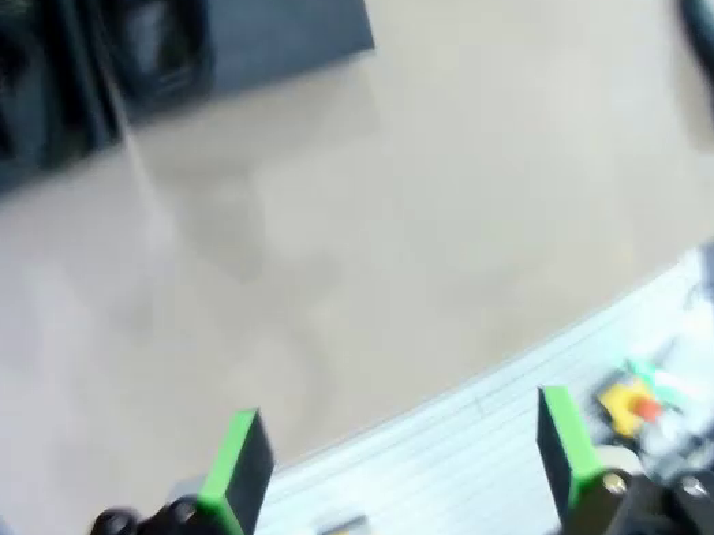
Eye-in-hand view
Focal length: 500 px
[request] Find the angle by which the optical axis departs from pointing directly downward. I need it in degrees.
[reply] 17
